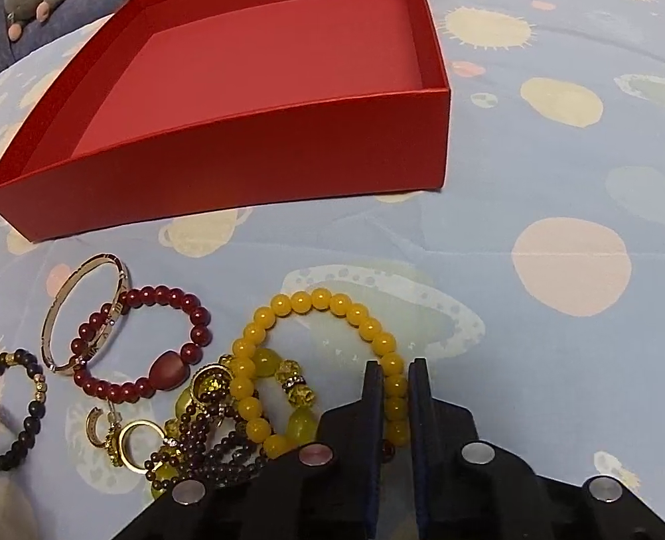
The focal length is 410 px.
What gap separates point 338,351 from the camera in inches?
5.48

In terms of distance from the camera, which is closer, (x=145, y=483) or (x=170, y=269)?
(x=145, y=483)

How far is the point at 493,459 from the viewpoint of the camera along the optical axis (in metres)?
0.067

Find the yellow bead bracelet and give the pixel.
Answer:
(321,352)

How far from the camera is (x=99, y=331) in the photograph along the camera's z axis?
6.21 inches

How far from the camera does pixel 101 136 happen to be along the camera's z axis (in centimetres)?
24.0

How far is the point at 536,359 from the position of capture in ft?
0.404

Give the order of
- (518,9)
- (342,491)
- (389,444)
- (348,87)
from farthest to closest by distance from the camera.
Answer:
(518,9), (348,87), (389,444), (342,491)

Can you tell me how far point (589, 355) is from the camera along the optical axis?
0.392 feet

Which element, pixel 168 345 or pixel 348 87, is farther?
pixel 348 87

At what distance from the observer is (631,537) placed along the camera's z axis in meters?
0.042

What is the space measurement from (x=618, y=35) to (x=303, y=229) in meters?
0.281

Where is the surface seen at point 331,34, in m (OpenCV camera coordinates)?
(-0.006, -0.161, 0.250)

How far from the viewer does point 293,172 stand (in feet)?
0.520

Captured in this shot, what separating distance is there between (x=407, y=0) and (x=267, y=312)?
24.7cm

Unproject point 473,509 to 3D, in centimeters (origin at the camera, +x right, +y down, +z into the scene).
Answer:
(2.3, 4.2, 6.0)

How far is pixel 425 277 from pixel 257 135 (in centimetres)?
8.0

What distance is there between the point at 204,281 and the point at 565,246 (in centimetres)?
14.5
